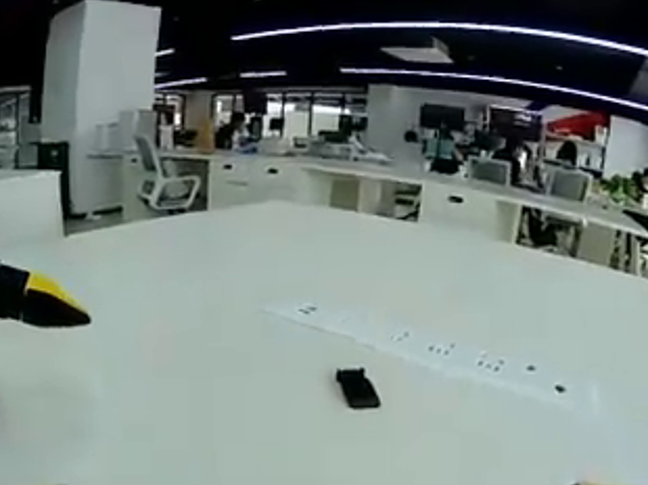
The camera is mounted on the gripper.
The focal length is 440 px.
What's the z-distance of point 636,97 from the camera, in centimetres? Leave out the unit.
444
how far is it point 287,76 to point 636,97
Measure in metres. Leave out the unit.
4.48
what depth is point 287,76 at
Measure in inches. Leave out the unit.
203
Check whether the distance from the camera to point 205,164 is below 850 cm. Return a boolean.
True
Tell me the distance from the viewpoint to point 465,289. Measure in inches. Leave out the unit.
20
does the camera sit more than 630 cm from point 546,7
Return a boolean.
False
